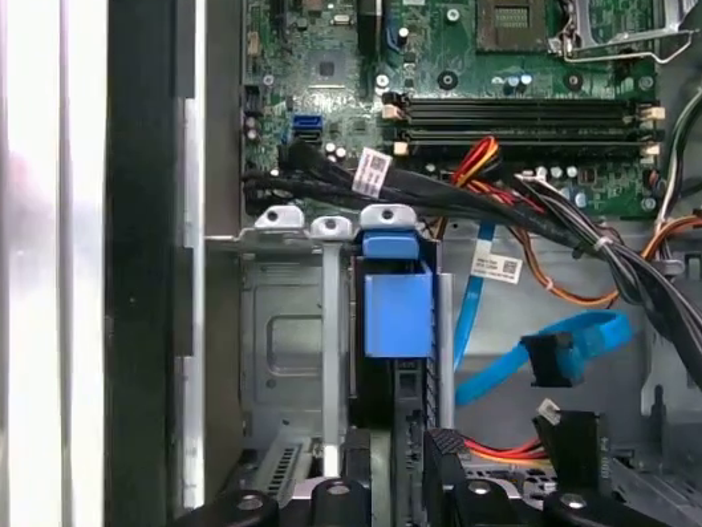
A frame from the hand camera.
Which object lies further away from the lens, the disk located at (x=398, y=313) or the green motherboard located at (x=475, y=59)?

The green motherboard is further away.

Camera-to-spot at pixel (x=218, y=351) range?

The depth is 263 millimetres.

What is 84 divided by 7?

84 divided by 7 is 12.

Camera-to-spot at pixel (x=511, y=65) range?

The depth is 306 millimetres.

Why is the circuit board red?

It's green, not red.

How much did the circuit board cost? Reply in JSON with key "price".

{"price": "can't tell from the photo"}

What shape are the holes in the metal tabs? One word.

Round

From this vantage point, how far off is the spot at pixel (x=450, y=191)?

I'd say 233 millimetres.

